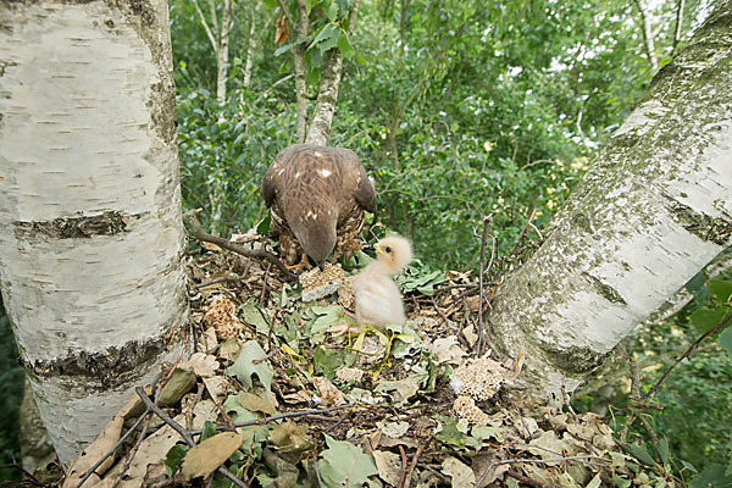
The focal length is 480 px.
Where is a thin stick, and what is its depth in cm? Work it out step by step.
Pixel: (278, 417)
Edge pixels: (190, 433), (354, 404)
Size in pixels = sqrt((354 - 190)^2 + (433 - 404)^2) = 167 px
Actual size ≈ 21.7 cm
Distance from the camera = focal length * actual size / size in pixels = 480 * 21.7 / 167 = 62.4 cm
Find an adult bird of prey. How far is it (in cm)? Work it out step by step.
Pixel: (317, 203)
Edge pixels: (317, 145), (321, 270)
Size in pixels = sqrt((321 - 317)^2 + (270 - 145)^2) = 125 px
Actual size ≈ 31.1 cm
Distance from the camera = focal length * actual size / size in pixels = 480 * 31.1 / 125 = 119.4 cm
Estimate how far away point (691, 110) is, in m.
0.716
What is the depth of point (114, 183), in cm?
59.6
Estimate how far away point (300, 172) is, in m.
1.178
